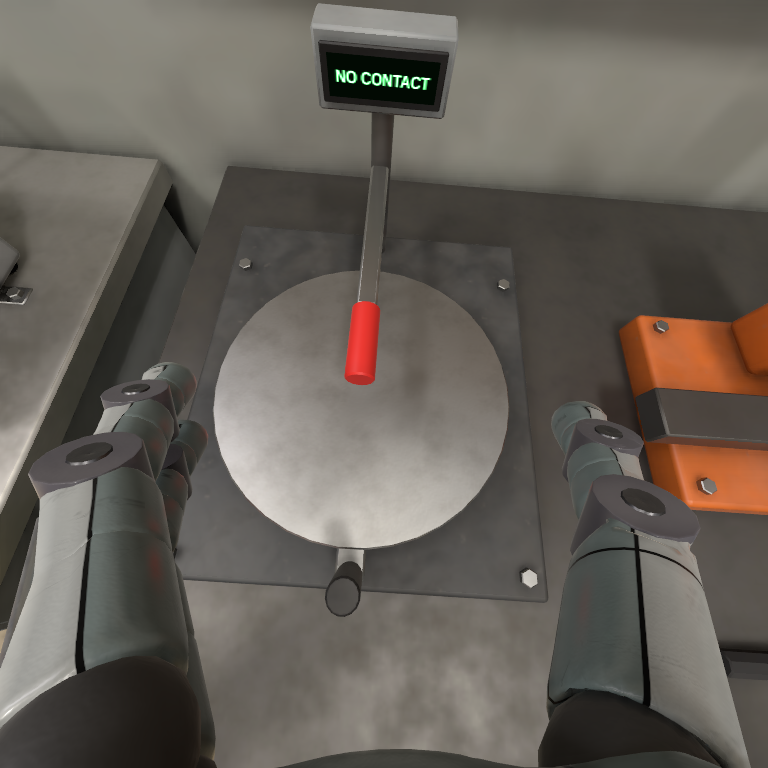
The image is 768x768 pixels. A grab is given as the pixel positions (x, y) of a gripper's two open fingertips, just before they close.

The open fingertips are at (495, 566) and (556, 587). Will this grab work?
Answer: Yes

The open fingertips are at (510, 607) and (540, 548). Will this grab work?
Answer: Yes

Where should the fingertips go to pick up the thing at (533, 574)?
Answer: [[506, 576], [545, 577]]

